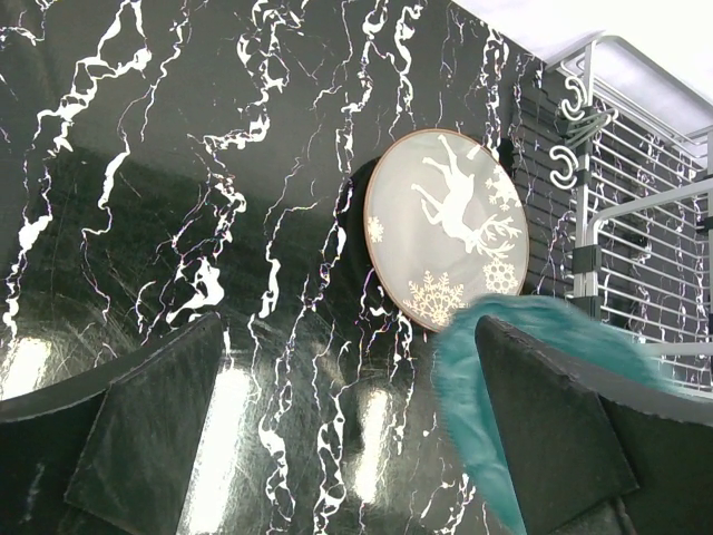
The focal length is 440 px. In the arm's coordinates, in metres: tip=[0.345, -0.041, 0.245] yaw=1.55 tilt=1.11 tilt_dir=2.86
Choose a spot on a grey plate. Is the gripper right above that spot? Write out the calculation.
Grey plate: at (443, 214)
Going straight down, the gripper lands at: (220, 339)
Error right in the image ≈ 0.216 m
Error up in the image ≈ 0.135 m
Image right, in the arm's axes = (cos(yaw), sin(yaw)) = (cos(1.55), sin(1.55)) = (0.021, 1.000)
Image up, in the arm's axes = (-sin(yaw), cos(yaw)) = (-1.000, 0.021)
Move = error right × image right + error up × image up = 0.216 × (0.021, 1.000) + 0.135 × (-1.000, 0.021) = (-0.130, 0.219) m
New position = tip + move = (0.345, -0.041) + (-0.130, 0.219) = (0.215, 0.178) m
Length of the move = √((-0.130)² + 0.219²) = 0.255 m
Lined up (within 0.02 m)? 0.255 ≥ 0.02, so no
